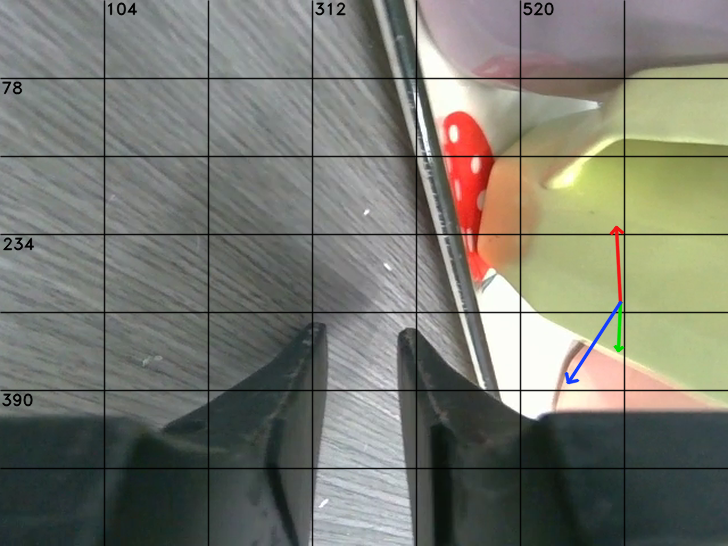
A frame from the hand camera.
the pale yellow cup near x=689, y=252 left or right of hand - right
